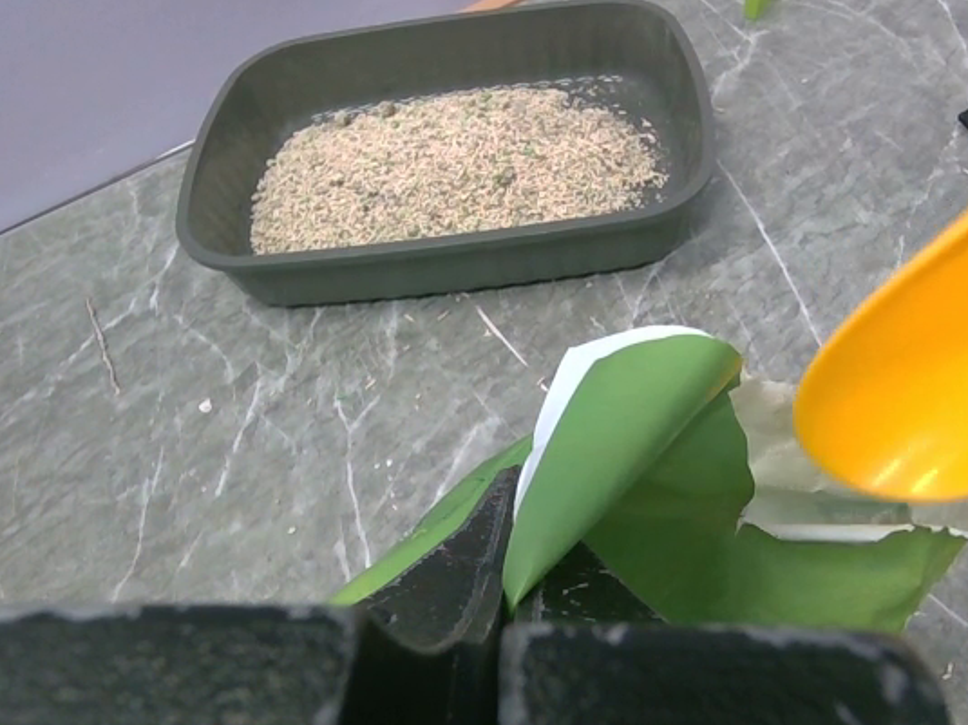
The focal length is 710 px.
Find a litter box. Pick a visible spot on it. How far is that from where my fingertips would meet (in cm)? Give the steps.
Where the fingertips would meet: pixel (530, 490), depth ~ 14.9 cm
Litter box: pixel (626, 40), depth ~ 56.0 cm
Forward = object depth - fingertip depth = 56.0 - 14.9 = 41.1 cm
Right of the fingertips ~ 6.0 cm
Down from the fingertips ~ -30.8 cm
Distance = sqrt(forward**2 + right**2 + down**2) = sqrt(41.1**2 + 6.0**2 + (-30.8)**2) = 51.7 cm
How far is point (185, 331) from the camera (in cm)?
48.7
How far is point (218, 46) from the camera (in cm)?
60.5
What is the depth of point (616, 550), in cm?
14.3
